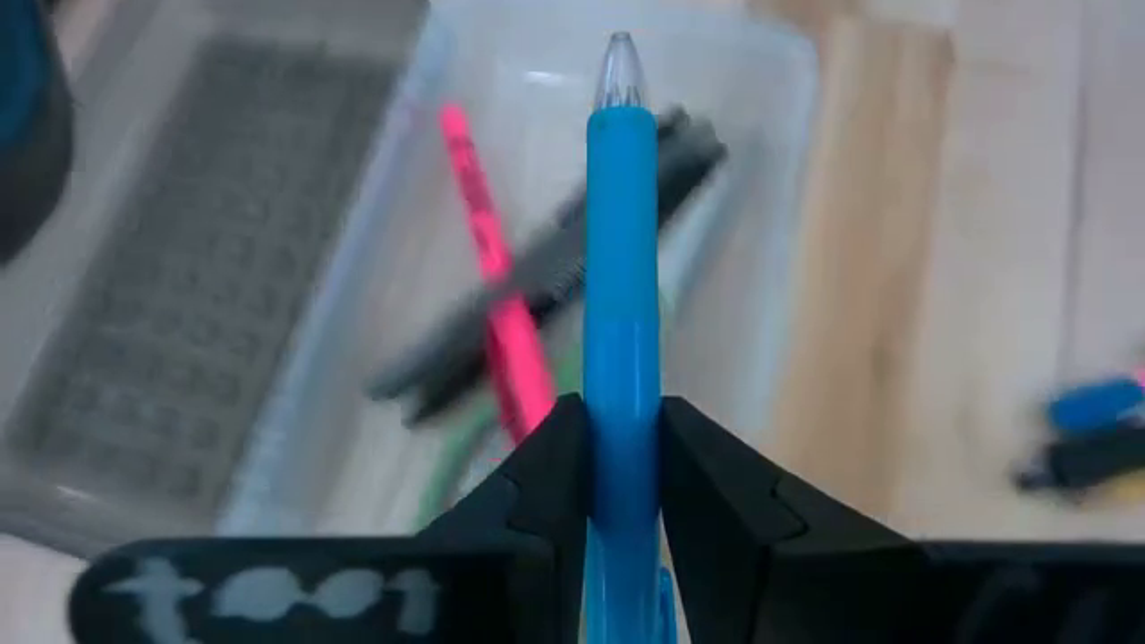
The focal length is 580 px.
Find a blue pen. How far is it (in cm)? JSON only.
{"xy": [621, 306], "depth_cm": 9.8}
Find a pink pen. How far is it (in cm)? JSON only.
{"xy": [523, 378], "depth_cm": 17.2}
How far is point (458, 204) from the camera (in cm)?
21.7
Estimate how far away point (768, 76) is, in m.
0.199
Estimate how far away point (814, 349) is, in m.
0.193
